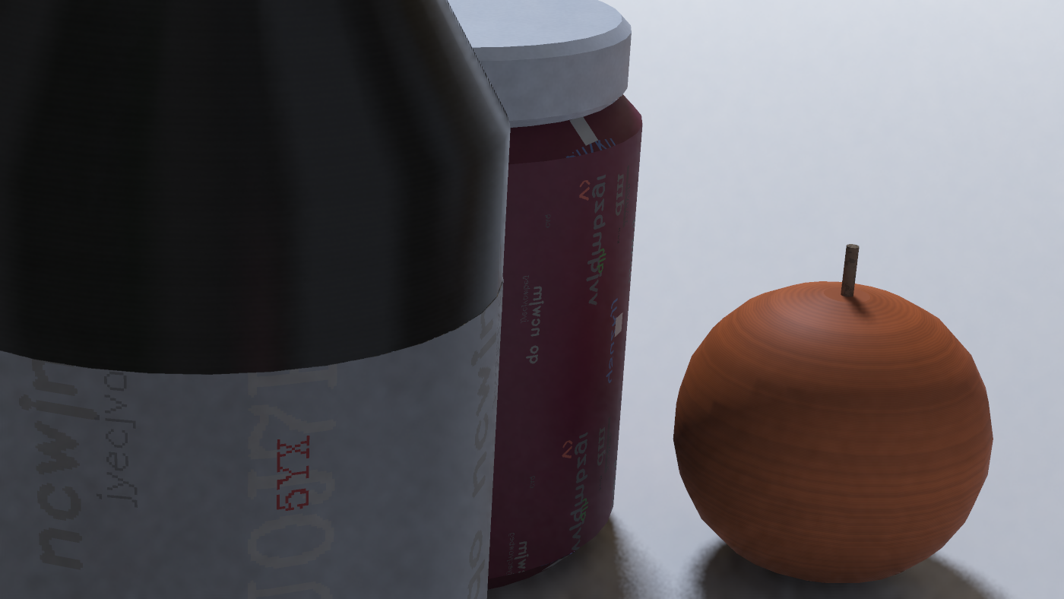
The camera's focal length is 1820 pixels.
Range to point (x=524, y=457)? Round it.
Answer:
About 14 inches.
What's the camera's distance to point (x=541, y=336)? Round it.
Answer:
Somewhere near 13 inches.
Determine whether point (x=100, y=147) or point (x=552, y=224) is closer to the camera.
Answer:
Should be point (x=100, y=147).
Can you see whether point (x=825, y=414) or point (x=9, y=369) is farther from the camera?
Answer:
Point (x=825, y=414) is further away.
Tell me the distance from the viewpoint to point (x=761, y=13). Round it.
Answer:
38 inches from the camera.
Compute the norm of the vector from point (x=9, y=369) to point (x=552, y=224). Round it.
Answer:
Straight line: 6 inches.
